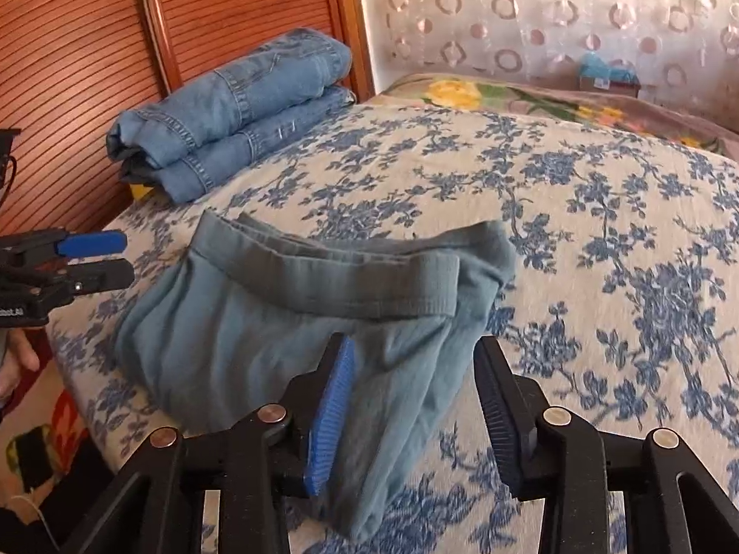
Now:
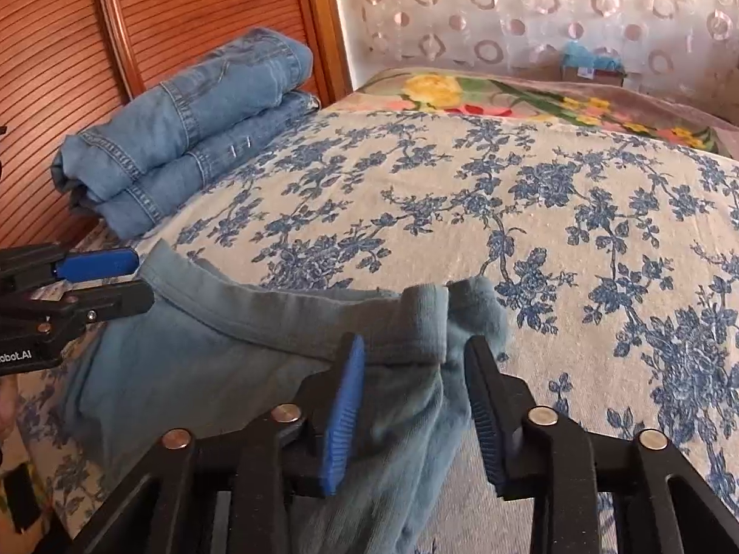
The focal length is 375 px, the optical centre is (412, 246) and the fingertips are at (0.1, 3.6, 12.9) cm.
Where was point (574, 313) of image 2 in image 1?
[570, 259]
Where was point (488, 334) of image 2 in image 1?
[499, 264]
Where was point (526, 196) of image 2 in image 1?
[534, 176]
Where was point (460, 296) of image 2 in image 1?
[479, 233]
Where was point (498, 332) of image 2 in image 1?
[508, 262]
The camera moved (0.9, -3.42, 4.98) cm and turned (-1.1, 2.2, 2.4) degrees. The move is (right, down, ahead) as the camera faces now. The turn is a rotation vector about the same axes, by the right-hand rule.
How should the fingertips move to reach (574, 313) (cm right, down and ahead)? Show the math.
Same point in image 1: (570, 259)
Lens distortion: small
With the camera's turn undone = (570, 259) rotated by (1.1, -2.2, -2.4) degrees = (554, 245)
Parallax in y = 245 - 313 = -68 px
Pixels from centre = 245 - 246 = -1 px
Depth = (focal length * move down - pixels from centre * move ahead) / parallax = (375 * (-3.42) - (-1) * 4.98) / (-68) = (-1282.5 - (-4.98)) / (-68) = -1277.52 / (-68) = 18.8 cm
Right of the camera: about 8.8 cm
Down from the camera: about 3.6 cm
Offset = (right, down, depth) - fingertips = (8.8, 3.6, 18.8) - (0.1, 3.6, 12.9) = (8.7, 0.0, 5.9) cm
Would closing now pinch that exact spot? no
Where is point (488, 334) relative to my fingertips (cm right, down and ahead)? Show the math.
Same point in image 1: (499, 264)
Lens distortion: small
With the camera's turn undone = (499, 264) rotated by (1.1, -2.2, -2.4) degrees = (484, 253)
Parallax in y = 253 - 334 = -81 px
Pixels from centre = 253 - 246 = 7 px
Depth = (focal length * move down - pixels from centre * move ahead) / parallax = (375 * (-3.42) - 7 * 4.98) / (-81) = (-1282.5 - 34.86) / (-81) = -1317.36 / (-81) = 16.3 cm
Right of the camera: about 3.4 cm
Down from the camera: about 4.0 cm
Offset = (right, down, depth) - fingertips = (3.4, 4.0, 16.3) - (0.1, 3.6, 12.9) = (3.3, 0.4, 3.4) cm
Would closing now pinch that exact spot? no
